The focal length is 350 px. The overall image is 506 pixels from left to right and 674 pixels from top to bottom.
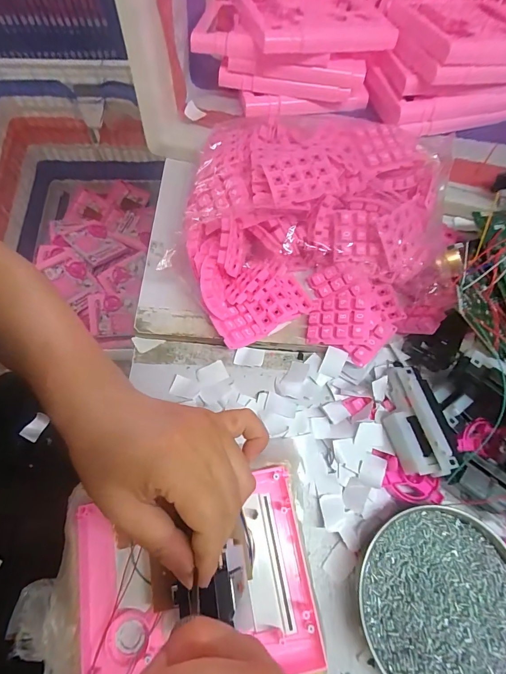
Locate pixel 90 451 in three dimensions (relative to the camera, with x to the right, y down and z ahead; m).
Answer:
(-0.090, 0.063, 0.185)

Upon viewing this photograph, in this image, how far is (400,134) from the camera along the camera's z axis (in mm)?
367

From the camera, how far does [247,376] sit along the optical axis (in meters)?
0.348

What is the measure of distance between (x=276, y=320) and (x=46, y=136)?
1.150m

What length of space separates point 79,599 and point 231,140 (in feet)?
1.358

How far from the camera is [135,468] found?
0.561ft

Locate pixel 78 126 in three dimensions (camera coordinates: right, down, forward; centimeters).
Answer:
(-52.4, -62.8, 102.2)

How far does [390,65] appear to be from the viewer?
436 mm

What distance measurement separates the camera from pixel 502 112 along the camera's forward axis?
46.9 centimetres

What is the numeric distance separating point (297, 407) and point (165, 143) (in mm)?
359

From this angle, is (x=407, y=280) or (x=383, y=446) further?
(x=407, y=280)

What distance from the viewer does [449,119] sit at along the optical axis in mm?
449

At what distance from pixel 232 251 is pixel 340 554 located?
283 mm

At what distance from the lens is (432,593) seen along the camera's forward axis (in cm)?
28.4

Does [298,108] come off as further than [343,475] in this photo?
Yes

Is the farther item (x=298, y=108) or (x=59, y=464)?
(x=298, y=108)

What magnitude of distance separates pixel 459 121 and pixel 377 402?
0.383 metres

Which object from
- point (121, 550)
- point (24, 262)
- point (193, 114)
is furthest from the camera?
point (193, 114)

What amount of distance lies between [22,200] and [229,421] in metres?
1.315

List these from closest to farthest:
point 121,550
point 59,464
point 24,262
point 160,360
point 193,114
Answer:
1. point 121,550
2. point 24,262
3. point 160,360
4. point 59,464
5. point 193,114

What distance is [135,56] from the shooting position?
12.93 inches

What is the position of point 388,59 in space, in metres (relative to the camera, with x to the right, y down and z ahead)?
(0.160, -0.330, 0.430)

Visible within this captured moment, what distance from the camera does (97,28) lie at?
135.5 cm
